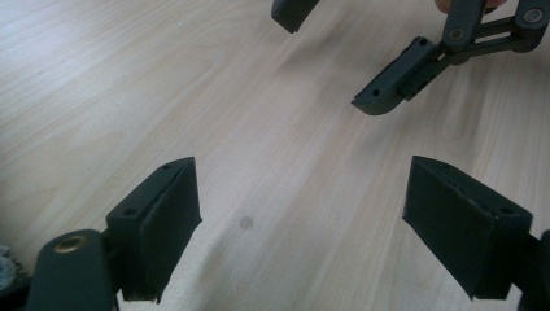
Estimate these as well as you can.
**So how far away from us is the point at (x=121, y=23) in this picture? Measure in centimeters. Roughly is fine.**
Maybe 20 centimeters.

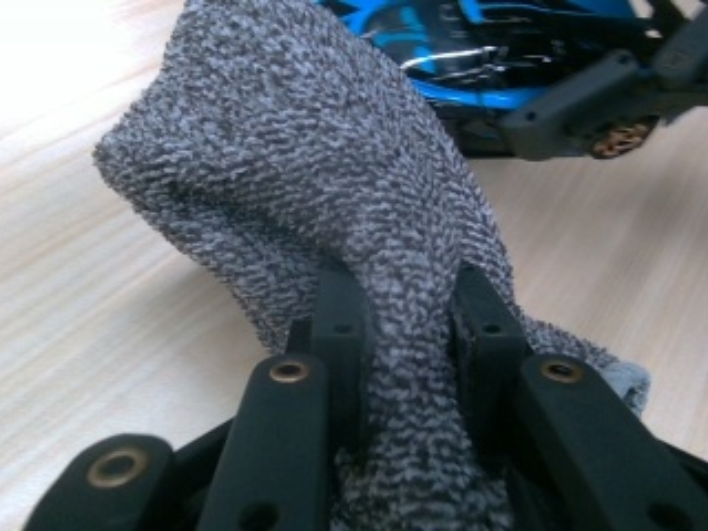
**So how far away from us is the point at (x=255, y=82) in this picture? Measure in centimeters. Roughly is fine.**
Maybe 10 centimeters.

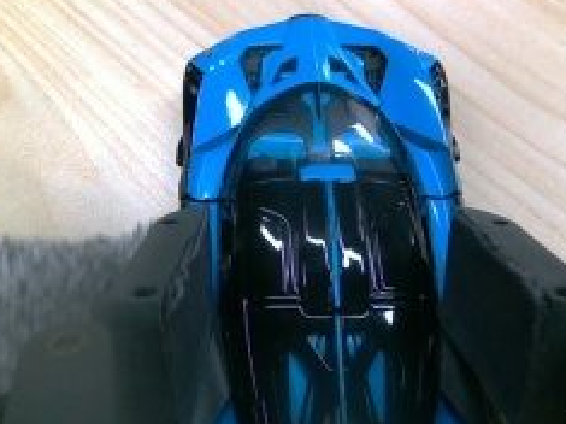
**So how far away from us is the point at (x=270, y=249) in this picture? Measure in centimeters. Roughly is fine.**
Maybe 9 centimeters.

